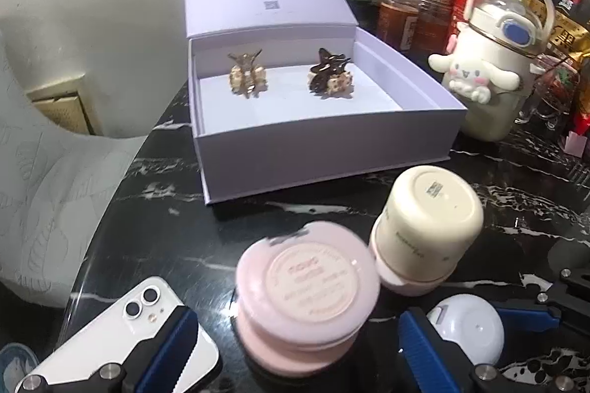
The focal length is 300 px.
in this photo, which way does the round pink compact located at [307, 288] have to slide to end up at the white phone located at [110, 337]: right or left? left
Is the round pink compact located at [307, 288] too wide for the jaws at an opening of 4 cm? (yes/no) yes
